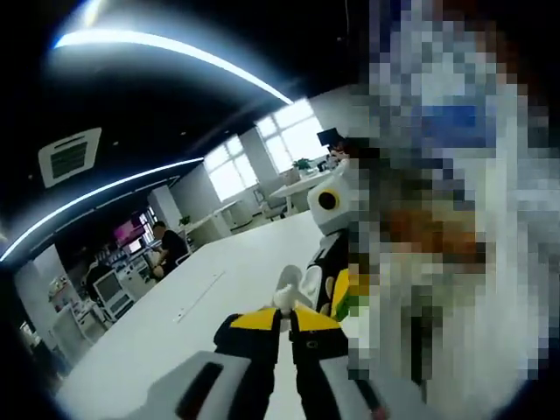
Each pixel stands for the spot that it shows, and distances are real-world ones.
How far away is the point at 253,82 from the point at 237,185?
3569 mm

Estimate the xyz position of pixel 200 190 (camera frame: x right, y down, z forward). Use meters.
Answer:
(-2.949, -1.117, 5.984)

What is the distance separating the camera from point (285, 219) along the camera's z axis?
3.279ft

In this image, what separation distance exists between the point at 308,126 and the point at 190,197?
4.806m

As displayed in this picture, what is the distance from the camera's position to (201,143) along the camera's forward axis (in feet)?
13.723

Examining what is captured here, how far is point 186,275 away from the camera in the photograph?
2.712 feet

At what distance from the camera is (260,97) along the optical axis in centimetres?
333.4

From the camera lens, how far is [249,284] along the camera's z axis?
0.506 m

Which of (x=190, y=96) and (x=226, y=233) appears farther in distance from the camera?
(x=226, y=233)

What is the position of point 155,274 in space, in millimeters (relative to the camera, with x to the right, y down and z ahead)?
(-1851, 750, 2099)

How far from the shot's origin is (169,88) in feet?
5.356

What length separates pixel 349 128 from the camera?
3.938 meters

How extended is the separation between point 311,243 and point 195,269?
0.642m

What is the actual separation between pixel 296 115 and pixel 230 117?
5.702 ft

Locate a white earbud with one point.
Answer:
(286, 296)

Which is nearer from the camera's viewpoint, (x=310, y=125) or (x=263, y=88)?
(x=263, y=88)

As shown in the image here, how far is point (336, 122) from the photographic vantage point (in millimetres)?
4014

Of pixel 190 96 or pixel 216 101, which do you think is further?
pixel 216 101
